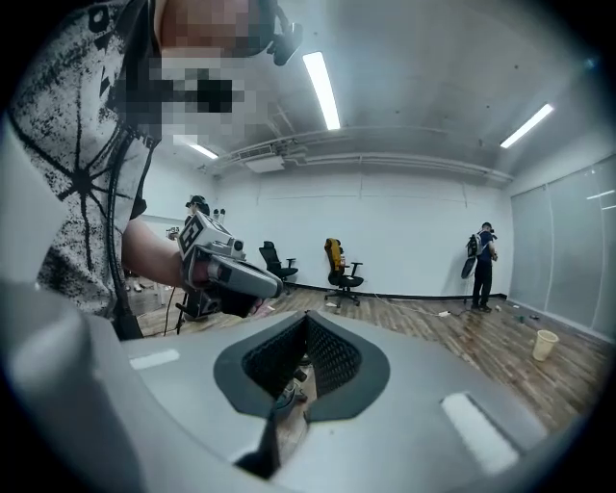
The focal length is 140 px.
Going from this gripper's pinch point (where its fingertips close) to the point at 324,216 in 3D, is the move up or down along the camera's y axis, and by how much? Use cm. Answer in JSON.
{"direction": "up", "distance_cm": 63.5}

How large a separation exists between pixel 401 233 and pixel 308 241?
6.784ft

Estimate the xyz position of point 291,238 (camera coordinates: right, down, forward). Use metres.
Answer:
(-0.405, -0.071, 3.566)

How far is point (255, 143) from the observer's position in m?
2.98

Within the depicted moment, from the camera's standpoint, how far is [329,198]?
3347 mm

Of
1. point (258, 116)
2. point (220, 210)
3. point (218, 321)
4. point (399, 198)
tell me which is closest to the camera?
point (218, 321)

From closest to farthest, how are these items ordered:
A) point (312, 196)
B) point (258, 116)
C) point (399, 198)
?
1. point (258, 116)
2. point (399, 198)
3. point (312, 196)

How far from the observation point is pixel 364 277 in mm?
2911

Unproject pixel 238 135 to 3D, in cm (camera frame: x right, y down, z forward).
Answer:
(-156.7, -239.4, 268.2)

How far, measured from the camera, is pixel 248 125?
245.1 cm

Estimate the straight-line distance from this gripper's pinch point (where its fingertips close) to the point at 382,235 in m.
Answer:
3.19

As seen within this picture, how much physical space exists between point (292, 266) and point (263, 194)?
221.7cm

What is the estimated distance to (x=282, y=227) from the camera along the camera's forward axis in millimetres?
3685

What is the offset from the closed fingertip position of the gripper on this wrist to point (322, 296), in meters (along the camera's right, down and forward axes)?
(0.361, 1.219, 3.131)

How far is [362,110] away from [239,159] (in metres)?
3.19

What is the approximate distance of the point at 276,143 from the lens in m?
2.94

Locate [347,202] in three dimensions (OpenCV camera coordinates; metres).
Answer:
(0.918, -0.877, 3.193)

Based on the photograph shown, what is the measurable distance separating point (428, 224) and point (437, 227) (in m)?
0.21

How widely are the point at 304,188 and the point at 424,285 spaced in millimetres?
3555

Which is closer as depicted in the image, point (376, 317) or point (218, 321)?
point (218, 321)

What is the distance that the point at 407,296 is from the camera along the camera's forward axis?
2.59 metres

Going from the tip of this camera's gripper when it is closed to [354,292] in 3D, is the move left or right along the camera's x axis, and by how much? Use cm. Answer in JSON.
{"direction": "right", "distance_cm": 98.9}

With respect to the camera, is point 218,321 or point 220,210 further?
point 220,210

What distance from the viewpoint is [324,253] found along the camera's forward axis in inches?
127.81

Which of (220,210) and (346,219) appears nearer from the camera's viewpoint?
(346,219)

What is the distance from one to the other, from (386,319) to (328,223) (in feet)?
7.42

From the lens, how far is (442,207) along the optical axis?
8.076 ft
